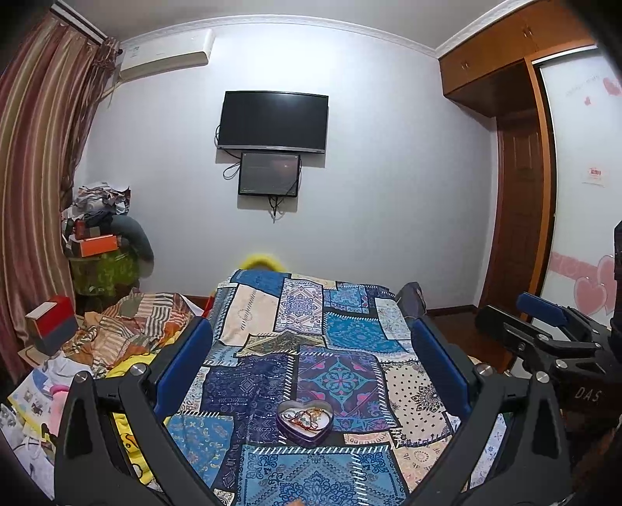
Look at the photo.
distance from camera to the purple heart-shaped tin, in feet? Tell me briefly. Looks like 1.1 feet.
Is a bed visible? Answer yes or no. yes
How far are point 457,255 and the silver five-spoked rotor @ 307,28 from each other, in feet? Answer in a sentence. I can't answer that: there isn't a silver five-spoked rotor in the photo.
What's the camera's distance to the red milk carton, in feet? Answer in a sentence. I'd need a view that shows the red milk carton, and this one doesn't.
